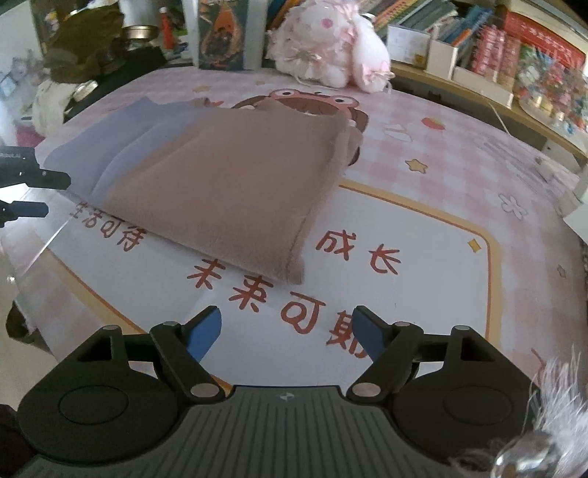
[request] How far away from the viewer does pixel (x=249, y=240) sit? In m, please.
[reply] 0.19 m
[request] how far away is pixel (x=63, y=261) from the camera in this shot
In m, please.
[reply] 0.21 m
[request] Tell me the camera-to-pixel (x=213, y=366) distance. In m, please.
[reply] 0.15 m
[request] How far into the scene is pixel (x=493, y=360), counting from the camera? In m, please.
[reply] 0.06 m
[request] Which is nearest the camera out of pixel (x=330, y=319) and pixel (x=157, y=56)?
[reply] pixel (x=330, y=319)
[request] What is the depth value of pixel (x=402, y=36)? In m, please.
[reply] 0.38 m
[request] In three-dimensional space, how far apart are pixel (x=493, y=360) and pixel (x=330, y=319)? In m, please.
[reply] 0.11 m
